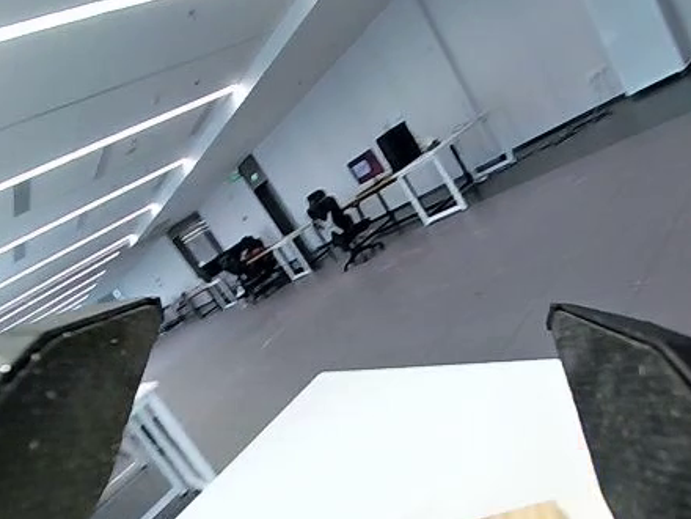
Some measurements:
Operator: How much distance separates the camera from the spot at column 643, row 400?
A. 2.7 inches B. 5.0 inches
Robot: A
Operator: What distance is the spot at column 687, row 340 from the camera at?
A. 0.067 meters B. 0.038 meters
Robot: A
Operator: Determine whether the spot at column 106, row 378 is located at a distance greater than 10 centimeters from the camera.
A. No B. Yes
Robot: A
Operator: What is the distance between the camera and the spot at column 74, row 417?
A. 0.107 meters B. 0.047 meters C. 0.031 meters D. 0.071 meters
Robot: D
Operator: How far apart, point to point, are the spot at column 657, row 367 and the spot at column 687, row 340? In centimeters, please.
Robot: 0.7 centimeters
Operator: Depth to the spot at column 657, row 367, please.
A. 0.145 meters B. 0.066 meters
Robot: B
